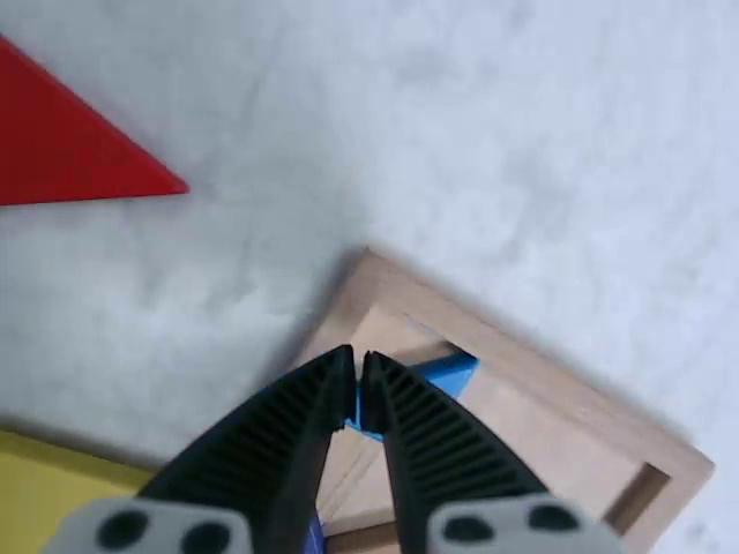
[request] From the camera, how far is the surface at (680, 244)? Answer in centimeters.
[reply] about 14.8 centimeters
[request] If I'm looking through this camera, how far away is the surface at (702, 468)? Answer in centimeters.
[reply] about 16.0 centimeters
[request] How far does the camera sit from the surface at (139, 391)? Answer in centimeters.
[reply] about 15.0 centimeters
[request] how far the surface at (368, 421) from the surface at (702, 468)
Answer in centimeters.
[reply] about 11.2 centimeters
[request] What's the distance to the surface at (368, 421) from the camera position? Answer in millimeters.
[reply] about 118 millimeters
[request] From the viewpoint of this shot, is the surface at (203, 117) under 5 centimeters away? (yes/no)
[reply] no
